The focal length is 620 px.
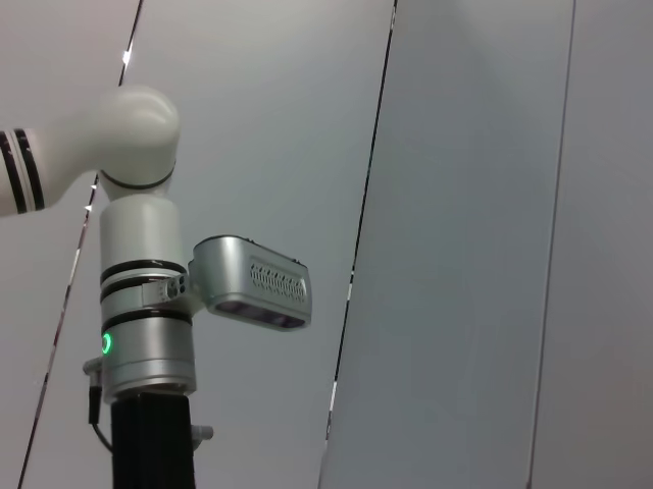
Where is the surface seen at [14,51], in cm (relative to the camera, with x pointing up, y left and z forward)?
(24.7, 40.3, 78.8)

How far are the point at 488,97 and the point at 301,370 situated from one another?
1.531ft

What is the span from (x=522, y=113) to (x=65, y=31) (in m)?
0.60

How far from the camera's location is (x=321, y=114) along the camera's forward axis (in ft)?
3.25

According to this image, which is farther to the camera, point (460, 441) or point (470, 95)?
point (470, 95)

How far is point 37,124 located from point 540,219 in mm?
623

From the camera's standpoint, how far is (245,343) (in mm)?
885

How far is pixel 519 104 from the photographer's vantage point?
2.424 ft

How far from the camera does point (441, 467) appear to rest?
70.5cm

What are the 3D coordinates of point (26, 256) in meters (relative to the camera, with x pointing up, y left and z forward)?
(-0.012, 0.377, 0.765)

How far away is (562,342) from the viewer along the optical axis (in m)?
0.60

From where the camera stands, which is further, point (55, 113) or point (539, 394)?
point (55, 113)

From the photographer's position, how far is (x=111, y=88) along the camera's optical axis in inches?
33.24

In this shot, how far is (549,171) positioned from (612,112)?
3.40 inches

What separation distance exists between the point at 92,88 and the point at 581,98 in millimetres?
609

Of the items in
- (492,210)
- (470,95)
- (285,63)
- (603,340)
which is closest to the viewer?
(603,340)

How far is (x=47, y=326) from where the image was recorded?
0.77 m

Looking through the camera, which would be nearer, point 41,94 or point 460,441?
point 460,441

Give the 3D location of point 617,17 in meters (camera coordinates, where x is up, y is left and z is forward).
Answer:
(0.235, -0.292, 0.640)

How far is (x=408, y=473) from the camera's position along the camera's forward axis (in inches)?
29.53

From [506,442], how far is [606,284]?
190mm

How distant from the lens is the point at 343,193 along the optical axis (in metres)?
0.99

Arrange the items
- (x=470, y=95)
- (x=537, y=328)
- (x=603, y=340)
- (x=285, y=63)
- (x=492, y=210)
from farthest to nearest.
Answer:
(x=285, y=63) > (x=470, y=95) > (x=492, y=210) > (x=537, y=328) > (x=603, y=340)
